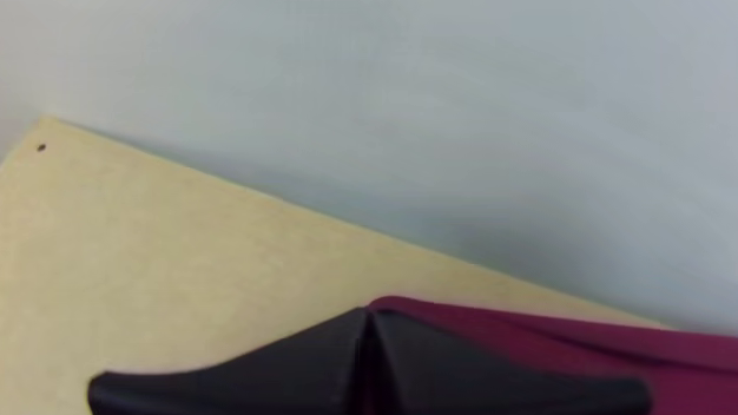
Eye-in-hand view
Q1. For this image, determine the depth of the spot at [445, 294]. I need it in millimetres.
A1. Approximately 218 mm

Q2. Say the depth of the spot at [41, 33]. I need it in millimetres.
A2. Approximately 174 mm

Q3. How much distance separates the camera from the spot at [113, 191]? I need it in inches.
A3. Approximately 8.1 in

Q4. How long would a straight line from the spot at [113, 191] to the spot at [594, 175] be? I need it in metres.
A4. Approximately 0.274 m

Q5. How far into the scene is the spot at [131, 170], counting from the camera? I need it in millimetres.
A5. Approximately 217 mm

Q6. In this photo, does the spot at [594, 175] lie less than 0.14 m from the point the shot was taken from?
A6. No

